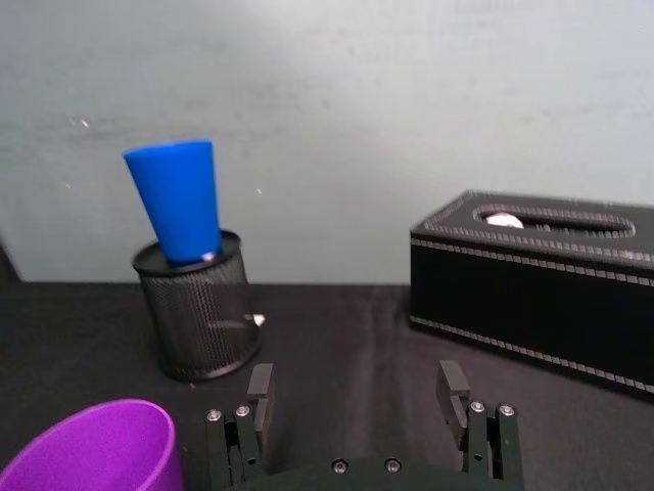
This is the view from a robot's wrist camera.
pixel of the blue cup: <181, 201>
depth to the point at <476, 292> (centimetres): 31
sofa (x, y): Not in view.
